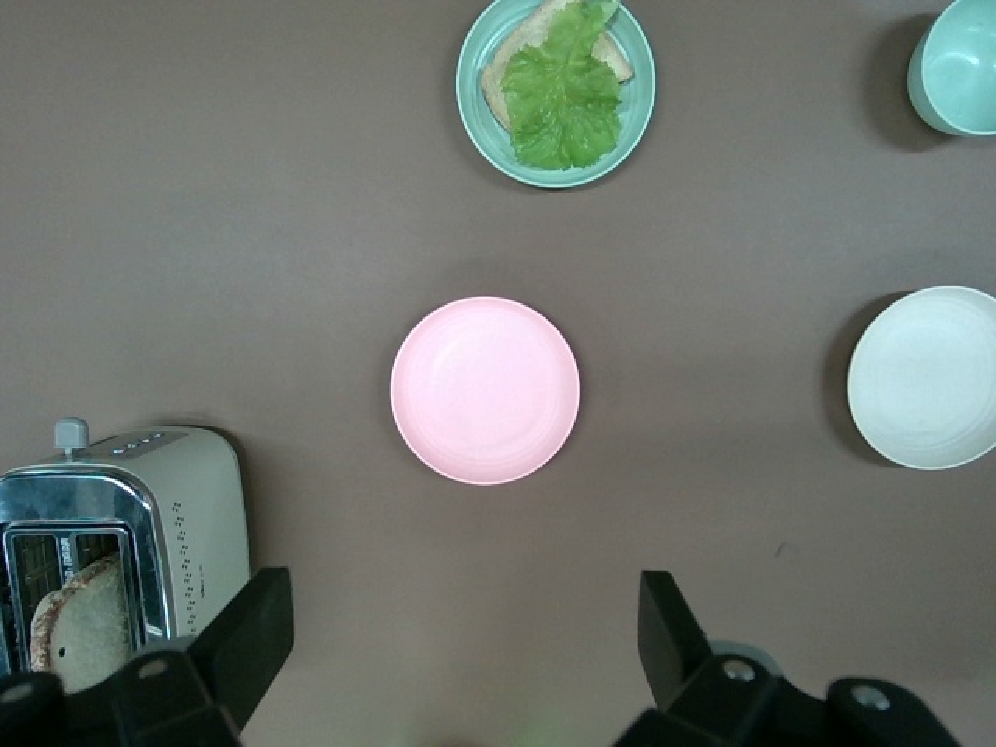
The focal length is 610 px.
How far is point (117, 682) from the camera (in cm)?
10.4
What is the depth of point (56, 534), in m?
0.492
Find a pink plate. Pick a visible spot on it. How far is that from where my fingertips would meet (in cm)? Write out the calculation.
Where the fingertips would meet: at (465, 608), depth ≈ 16.4 cm
Pink plate: at (486, 388), depth ≈ 65.6 cm
Ahead = object depth - fingertip depth = 65.6 - 16.4 = 49.2 cm
Right of the fingertips ≈ -0.8 cm
Down from the fingertips ≈ -5.4 cm
Straight-line distance = √(ahead² + right² + down²) = √(49.2² + (-0.8)² + (-5.4)²) = 49.5 cm
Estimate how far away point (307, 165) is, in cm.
62.8
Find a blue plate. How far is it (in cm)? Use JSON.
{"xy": [641, 84], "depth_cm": 60.6}
